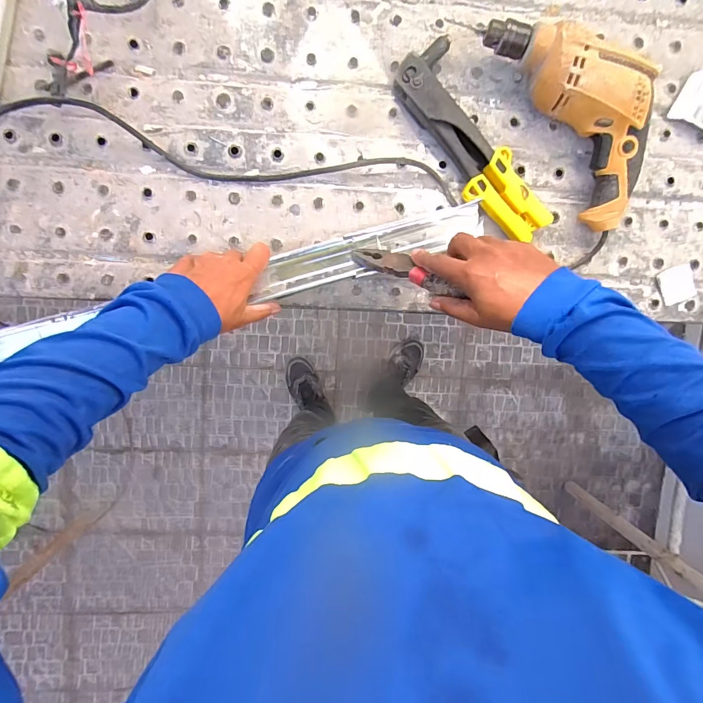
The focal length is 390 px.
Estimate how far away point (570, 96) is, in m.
0.41
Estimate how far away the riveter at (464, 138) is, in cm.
45.9
